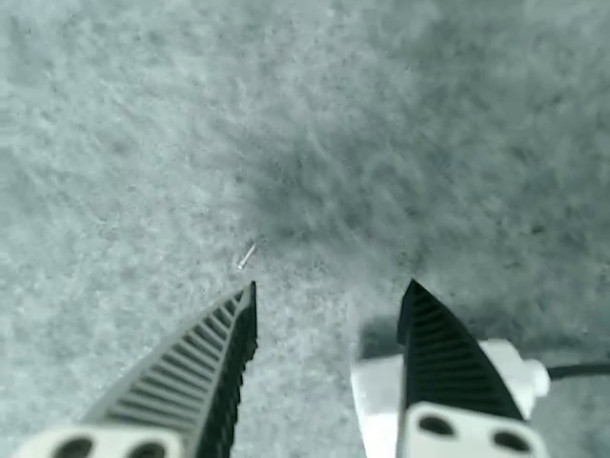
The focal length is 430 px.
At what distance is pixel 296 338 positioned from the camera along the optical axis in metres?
0.129

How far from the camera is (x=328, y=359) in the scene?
130mm

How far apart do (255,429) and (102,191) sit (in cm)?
8.7

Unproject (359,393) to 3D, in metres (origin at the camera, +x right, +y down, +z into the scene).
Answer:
(0.018, 0.047, 0.122)

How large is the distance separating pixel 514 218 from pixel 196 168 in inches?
3.52

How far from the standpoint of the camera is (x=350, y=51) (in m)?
0.111

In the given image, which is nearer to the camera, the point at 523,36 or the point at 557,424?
the point at 523,36

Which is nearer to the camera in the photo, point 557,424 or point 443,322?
point 443,322

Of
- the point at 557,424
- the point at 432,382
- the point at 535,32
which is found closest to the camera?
the point at 432,382

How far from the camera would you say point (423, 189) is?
0.119 metres

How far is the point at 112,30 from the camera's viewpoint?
11.5cm

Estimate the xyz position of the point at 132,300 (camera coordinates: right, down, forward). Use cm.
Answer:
(-4.9, 2.2, 13.1)

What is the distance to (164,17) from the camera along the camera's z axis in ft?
0.372

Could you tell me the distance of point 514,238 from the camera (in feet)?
0.401

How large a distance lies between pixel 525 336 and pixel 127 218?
0.122 metres

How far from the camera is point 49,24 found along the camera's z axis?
0.117 m

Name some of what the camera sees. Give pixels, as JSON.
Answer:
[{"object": "white outlet socket", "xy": [376, 400]}]

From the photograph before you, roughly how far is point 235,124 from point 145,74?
0.090ft
